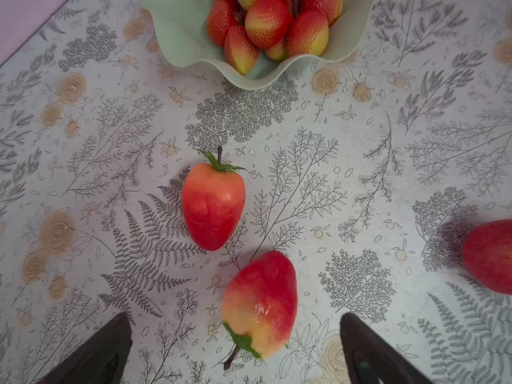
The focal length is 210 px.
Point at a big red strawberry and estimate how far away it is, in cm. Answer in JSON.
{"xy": [212, 188], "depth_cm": 17.8}
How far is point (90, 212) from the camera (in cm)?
24.2
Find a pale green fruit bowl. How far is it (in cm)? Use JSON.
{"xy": [179, 16], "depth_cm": 23.0}
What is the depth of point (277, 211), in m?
0.215
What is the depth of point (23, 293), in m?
0.236
